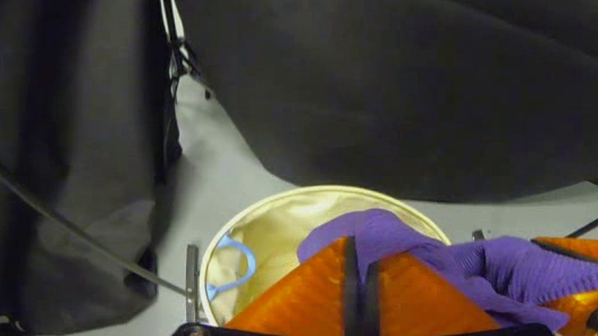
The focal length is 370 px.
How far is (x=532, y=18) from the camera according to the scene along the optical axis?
440 millimetres

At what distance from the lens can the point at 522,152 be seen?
69.2 cm

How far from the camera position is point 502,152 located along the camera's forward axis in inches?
28.12

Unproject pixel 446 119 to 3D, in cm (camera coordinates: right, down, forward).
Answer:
(29.5, -10.3, 68.0)

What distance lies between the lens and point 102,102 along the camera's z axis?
0.562 m

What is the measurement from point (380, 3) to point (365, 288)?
0.516 metres

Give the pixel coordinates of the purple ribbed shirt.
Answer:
[512,267]

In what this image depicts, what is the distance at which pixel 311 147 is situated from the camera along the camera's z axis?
831mm

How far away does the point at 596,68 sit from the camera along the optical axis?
46.2 cm

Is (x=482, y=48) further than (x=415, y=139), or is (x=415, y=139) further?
(x=415, y=139)

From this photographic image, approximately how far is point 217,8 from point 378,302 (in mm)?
650

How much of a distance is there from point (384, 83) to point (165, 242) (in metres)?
0.605

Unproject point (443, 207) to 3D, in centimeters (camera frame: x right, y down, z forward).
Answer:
(37.1, 13.1, 90.7)

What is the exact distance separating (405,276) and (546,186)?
2.745ft

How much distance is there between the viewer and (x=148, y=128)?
65.0cm

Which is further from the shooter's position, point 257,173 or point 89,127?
point 257,173

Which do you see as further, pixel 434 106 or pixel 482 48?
pixel 434 106

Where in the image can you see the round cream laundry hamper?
(268, 225)

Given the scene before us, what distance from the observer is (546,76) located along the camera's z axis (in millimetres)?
515
